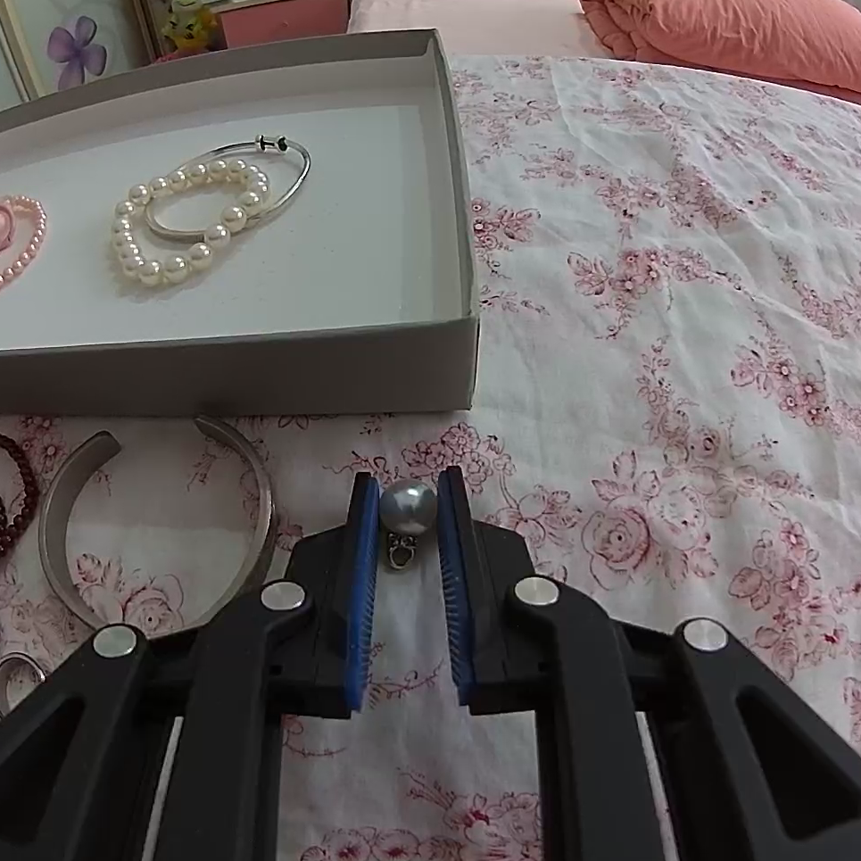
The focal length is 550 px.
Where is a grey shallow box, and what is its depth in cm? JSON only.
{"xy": [347, 305], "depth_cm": 17.0}
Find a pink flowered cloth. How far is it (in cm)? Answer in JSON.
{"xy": [789, 385], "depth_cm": 14.1}
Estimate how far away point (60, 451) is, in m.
0.141
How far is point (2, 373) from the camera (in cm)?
12.7
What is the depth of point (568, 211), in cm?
19.8
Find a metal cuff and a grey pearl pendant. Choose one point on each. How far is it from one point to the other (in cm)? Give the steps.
Metal cuff: at (99, 446), depth: about 13.7 cm
Grey pearl pendant: at (407, 506), depth: about 11.9 cm
Offset across the image: about 8.8 cm
Depth offset = 13.7 - 11.9 = 1.8 cm
Straight-line distance = sqrt(offset across the image^2 + depth offset^2) = sqrt(8.8^2 + 1.8^2) = 9.0 cm
